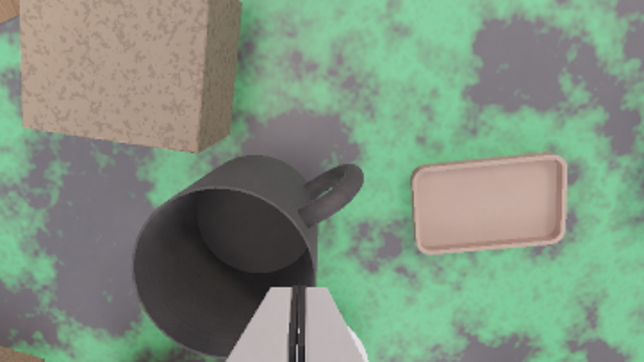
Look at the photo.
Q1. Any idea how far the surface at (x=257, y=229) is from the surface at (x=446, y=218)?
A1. about 4.6 inches

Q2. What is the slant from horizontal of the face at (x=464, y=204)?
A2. about 0°

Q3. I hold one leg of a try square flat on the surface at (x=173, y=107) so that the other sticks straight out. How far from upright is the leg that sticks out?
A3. about 0°

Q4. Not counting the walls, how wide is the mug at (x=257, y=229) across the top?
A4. about 3.1 inches

